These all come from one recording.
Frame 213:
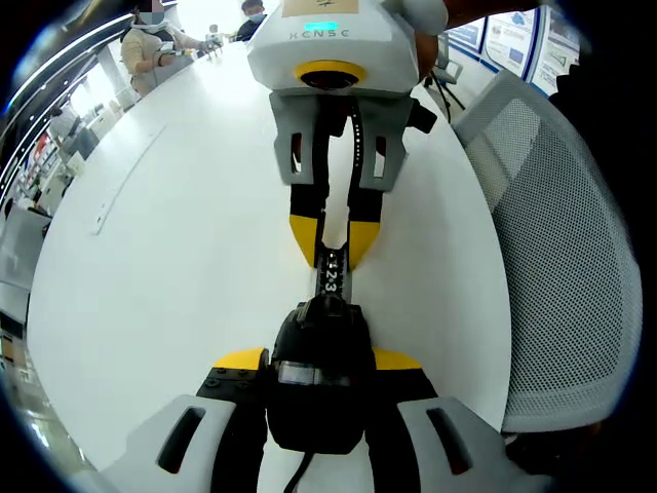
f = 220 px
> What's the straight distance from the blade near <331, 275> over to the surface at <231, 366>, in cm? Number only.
10.7
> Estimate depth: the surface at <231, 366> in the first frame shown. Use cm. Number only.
8.4
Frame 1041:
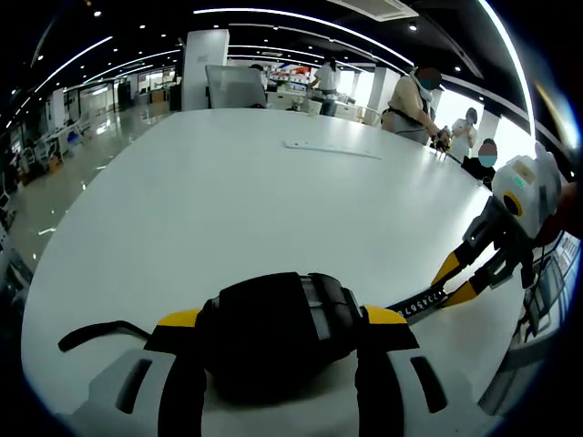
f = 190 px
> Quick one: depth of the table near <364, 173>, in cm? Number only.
40.0
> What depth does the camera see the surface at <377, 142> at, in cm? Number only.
70.6
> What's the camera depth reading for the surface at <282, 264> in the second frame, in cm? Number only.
19.0
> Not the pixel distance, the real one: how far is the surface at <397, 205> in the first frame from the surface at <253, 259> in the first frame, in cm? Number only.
15.1
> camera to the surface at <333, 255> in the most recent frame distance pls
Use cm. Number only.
20.8
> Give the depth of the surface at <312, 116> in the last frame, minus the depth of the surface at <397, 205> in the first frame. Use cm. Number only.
61.9
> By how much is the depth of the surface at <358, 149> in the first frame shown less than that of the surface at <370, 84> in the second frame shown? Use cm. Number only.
423.1
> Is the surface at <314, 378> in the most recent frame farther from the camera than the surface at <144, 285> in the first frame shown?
No
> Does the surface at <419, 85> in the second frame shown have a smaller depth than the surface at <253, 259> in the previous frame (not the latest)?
No
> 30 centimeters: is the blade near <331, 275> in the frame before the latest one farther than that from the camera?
No
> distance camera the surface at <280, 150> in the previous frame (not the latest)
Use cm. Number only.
12.9
